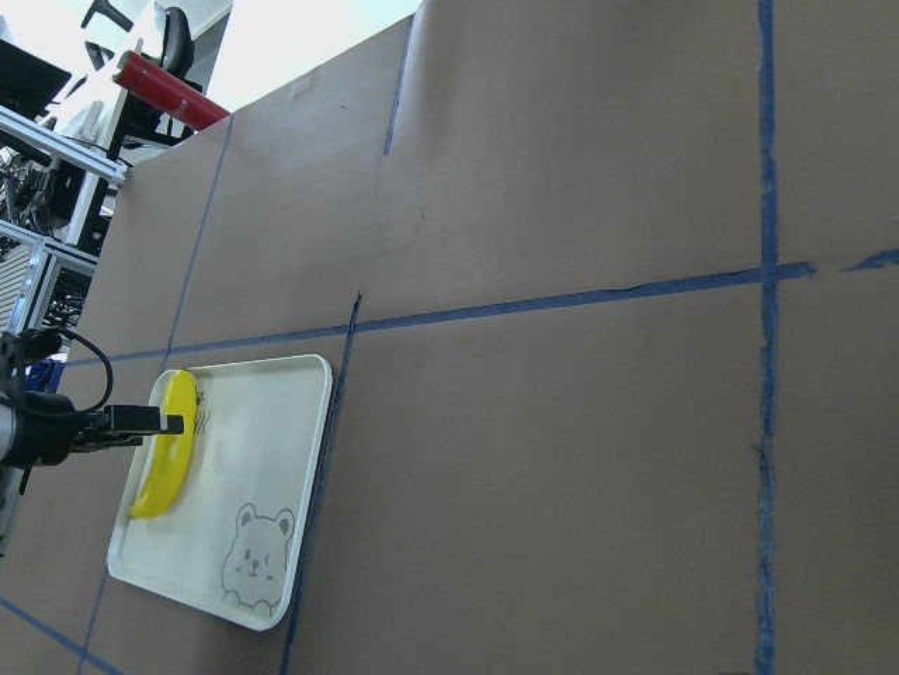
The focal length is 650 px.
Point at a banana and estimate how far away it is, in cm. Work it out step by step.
Pixel: (160, 488)
Edge pixels: (150, 517), (191, 375)
Size in pixels = √((191 - 150)² + (517 - 375)²) = 148 px
Real size ≈ 17.4 cm
Depth = focal length × real size / size in pixels = 650 × 17.4 / 148 = 76.4 cm
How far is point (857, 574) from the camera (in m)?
0.329
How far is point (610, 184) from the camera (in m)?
0.508
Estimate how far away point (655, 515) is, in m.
0.405
